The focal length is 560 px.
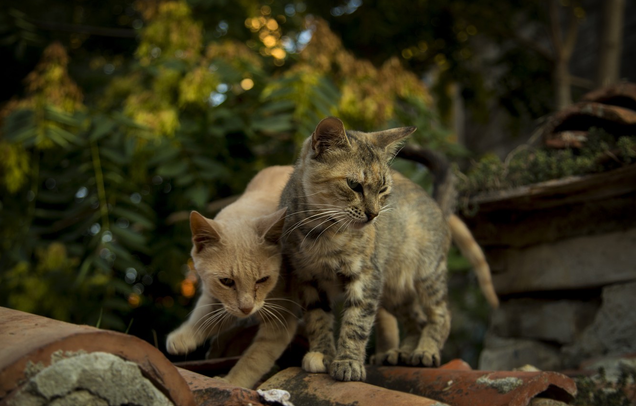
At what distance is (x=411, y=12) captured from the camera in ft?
22.7

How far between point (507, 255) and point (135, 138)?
3.22 metres

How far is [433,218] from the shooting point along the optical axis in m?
3.64

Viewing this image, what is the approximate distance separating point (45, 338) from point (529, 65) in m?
7.14

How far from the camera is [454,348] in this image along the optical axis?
7862mm

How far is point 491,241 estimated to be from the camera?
4440 mm

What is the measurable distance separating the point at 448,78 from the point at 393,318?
4484 mm

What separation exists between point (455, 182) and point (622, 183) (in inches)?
42.9

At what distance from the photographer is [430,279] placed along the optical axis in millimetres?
3552

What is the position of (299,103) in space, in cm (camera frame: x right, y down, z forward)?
(-16, -84, 468)

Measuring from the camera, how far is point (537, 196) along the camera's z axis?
382cm

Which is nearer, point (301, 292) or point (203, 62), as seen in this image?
point (301, 292)

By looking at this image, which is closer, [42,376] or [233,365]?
[42,376]

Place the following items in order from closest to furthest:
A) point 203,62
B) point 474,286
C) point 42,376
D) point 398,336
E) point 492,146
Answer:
point 42,376, point 398,336, point 203,62, point 474,286, point 492,146

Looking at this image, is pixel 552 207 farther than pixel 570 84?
No

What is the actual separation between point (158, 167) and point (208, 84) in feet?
2.75

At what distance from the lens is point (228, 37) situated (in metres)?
5.92

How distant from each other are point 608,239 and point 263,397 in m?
2.98

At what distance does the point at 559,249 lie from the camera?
163 inches

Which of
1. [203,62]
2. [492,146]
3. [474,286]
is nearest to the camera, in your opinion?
[203,62]

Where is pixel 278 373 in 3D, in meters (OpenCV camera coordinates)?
(-0.20, 0.85, 2.77)

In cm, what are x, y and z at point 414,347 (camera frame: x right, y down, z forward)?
(63, 94, 362)

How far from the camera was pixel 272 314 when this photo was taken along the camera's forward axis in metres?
2.91
